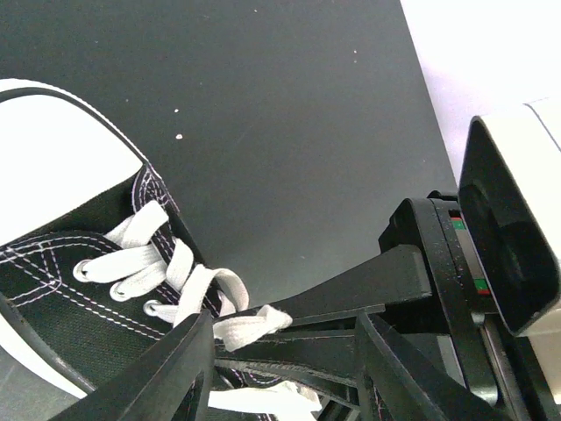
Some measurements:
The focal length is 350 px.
| gap fingertips the sneaker (centimeters) | 8.3 |
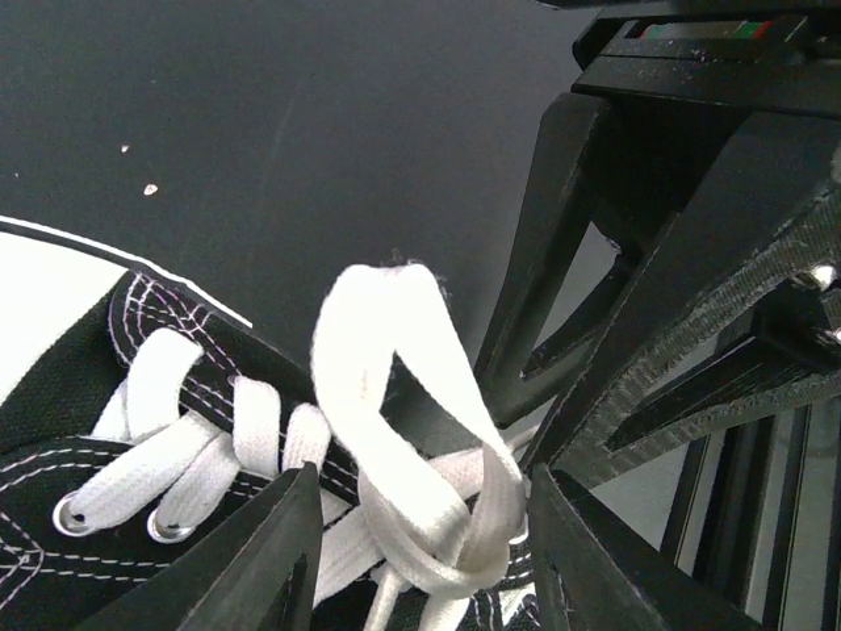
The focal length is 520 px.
| gap fingertips the shoe (centimeters) | 5.7 |
